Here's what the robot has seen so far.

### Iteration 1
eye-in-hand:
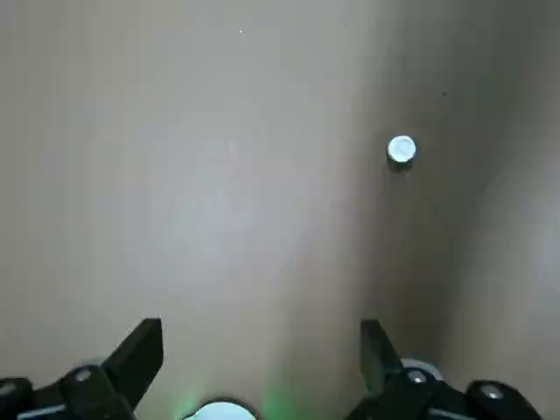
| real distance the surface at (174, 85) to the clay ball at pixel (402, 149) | 37.9cm. |
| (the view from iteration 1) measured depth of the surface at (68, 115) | 56.9cm. |
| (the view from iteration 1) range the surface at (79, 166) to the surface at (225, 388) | 50.1cm. |

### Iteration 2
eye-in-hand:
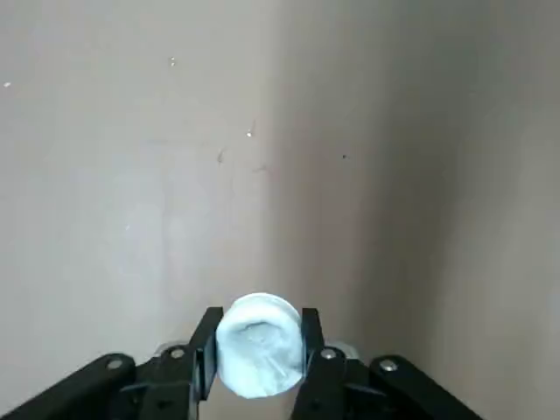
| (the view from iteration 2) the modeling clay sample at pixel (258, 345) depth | 13.8cm. |
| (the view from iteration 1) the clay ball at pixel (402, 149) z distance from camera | 53.2cm. |
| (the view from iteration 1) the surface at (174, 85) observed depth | 55.0cm. |
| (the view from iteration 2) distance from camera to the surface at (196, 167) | 34.0cm. |
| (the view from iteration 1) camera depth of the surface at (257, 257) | 61.0cm. |
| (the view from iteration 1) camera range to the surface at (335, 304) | 62.2cm. |
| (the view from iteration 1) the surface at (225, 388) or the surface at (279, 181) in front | The surface at (279, 181). |
